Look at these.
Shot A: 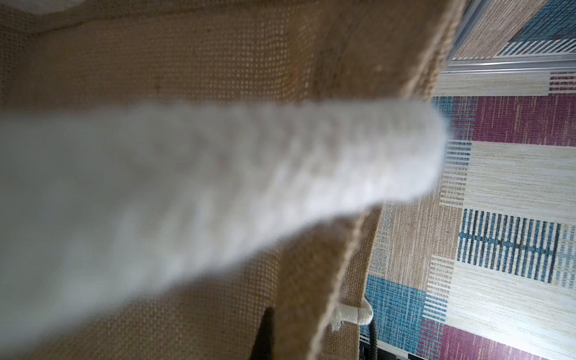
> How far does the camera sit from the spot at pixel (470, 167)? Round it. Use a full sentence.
The camera's distance to the spot at pixel (470, 167) comes out to 27 inches.
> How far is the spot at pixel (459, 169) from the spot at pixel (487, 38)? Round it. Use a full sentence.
A string stretched from the spot at pixel (459, 169) to the spot at pixel (487, 38) would measure 14 inches.
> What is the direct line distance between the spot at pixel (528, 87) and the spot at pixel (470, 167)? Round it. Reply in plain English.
Straight-line distance, the spot at pixel (528, 87) to the spot at pixel (470, 167): 10 inches.
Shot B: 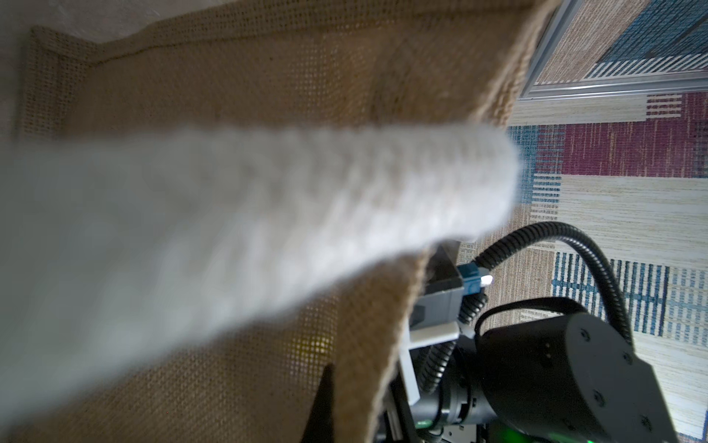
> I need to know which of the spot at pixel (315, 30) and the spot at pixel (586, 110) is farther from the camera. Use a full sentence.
Of the spot at pixel (315, 30) and the spot at pixel (586, 110), the one farther from the camera is the spot at pixel (586, 110).
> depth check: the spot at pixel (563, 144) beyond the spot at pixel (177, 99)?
Yes
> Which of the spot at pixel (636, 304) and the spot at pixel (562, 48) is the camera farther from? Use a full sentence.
Between the spot at pixel (636, 304) and the spot at pixel (562, 48), the one lying at greater depth is the spot at pixel (636, 304).
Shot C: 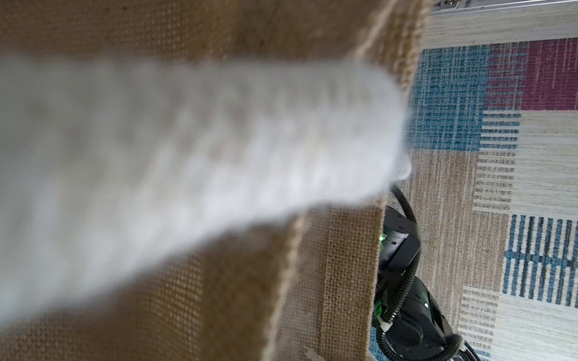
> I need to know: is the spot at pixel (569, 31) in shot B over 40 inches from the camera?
No
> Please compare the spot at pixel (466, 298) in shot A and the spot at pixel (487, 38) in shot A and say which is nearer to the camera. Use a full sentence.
Out of the spot at pixel (466, 298) in shot A and the spot at pixel (487, 38) in shot A, closest to the camera is the spot at pixel (487, 38) in shot A.
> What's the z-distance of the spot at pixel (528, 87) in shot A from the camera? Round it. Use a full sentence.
Relative to the camera, the spot at pixel (528, 87) in shot A sits at a depth of 25 inches.
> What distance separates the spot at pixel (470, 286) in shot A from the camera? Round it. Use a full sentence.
The photo places the spot at pixel (470, 286) in shot A at a depth of 27 inches.
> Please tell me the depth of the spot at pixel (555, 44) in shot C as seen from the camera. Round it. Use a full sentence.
Seen from the camera, the spot at pixel (555, 44) in shot C lies at a depth of 29 inches.
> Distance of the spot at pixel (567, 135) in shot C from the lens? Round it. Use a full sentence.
The camera depth at the spot at pixel (567, 135) in shot C is 29 inches.
